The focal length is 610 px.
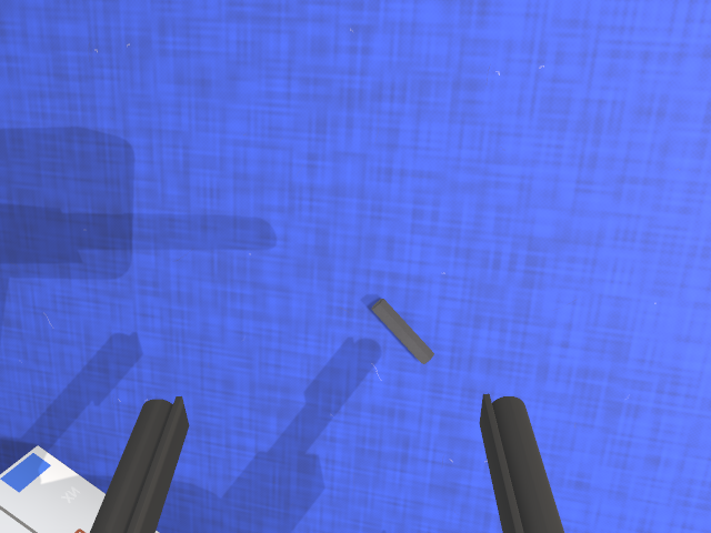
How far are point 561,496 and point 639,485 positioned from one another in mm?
30

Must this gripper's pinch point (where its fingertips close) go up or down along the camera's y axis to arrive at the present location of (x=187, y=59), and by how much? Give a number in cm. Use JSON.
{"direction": "up", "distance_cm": 11.5}

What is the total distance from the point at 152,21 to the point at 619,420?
9.17 inches

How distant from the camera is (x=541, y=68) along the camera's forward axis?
203mm

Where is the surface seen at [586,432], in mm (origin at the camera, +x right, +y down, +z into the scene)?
(90, 65, 235)

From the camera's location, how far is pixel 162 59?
0.760 ft

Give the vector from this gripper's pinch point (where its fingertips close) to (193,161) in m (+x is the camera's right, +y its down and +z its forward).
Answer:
(-0.059, -0.078, 0.088)

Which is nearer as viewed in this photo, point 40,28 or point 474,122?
point 474,122

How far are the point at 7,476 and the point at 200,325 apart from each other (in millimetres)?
119

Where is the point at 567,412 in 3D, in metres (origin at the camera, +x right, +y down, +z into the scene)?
(0.082, 0.057, 0.235)

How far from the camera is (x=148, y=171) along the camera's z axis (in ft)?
0.807

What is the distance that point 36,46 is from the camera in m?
0.242

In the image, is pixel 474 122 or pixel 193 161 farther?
pixel 193 161

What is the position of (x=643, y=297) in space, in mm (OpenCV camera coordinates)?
(103, 11, 216)

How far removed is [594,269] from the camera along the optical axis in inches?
8.56

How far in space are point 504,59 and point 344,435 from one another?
0.163 meters

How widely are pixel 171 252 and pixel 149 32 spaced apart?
87mm

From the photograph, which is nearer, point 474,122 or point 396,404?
point 474,122

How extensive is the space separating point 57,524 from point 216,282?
13.6 cm

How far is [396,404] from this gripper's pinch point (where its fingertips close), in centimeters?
10.3

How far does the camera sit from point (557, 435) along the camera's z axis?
23.8cm

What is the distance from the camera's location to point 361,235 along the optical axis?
23.3cm

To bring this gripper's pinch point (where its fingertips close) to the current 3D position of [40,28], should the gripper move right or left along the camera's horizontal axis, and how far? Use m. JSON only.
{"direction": "left", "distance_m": 0.119}

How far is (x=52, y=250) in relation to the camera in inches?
10.52

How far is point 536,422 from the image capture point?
0.784 ft
